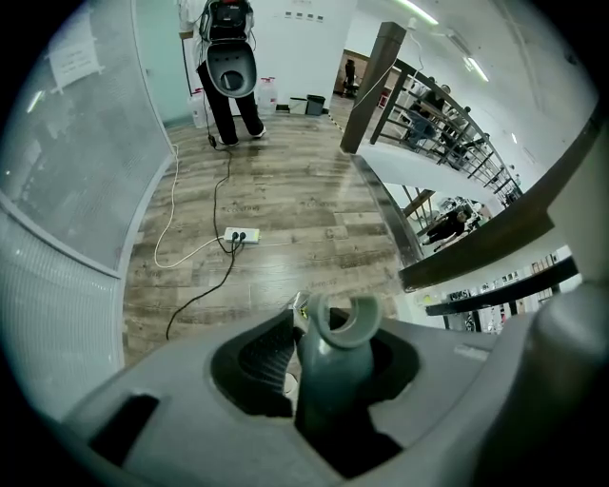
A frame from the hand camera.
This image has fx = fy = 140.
<question>Tell me whether the surface at x=289, y=122 is closer to the camera than the white power strip seen at x=242, y=235.</question>
<answer>No</answer>
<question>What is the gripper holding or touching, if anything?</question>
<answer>A grey-green handle with a C-shaped end</answer>
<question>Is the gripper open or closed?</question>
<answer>The gripper looks closed around something between its jaws.</answer>
<question>What's the depth to the surface at x=412, y=277?</question>
<answer>About 0.754 m from the camera.</answer>
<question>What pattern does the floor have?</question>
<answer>The floor has a wood-grain plank pattern.</answer>
<question>What distance separates the surface at x=360, y=146 from the camera?</question>
<answer>Looks like 1.393 m.</answer>
<question>At what distance from the camera does the surface at x=339, y=132 appear?</question>
<answer>The camera is 1.711 m from the surface at x=339, y=132.</answer>
